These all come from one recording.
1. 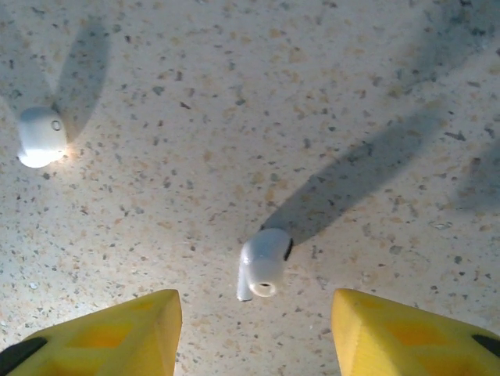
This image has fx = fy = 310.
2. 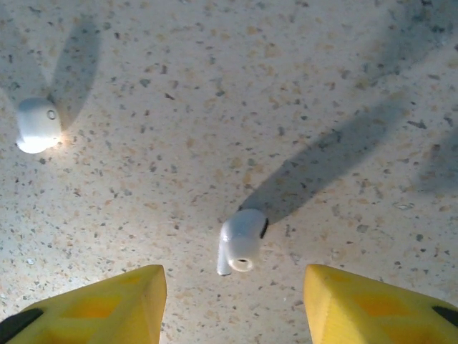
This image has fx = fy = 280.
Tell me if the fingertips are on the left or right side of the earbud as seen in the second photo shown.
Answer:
Right.
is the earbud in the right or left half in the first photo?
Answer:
Left.
